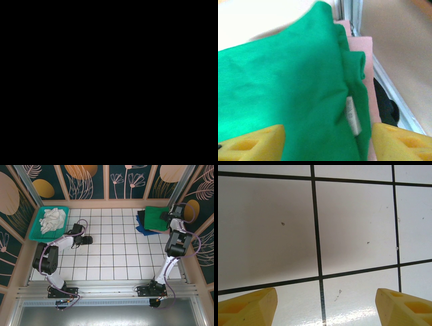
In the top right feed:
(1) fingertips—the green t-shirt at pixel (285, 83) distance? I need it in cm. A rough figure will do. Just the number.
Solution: 6
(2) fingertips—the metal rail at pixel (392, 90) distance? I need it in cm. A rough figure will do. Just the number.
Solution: 21
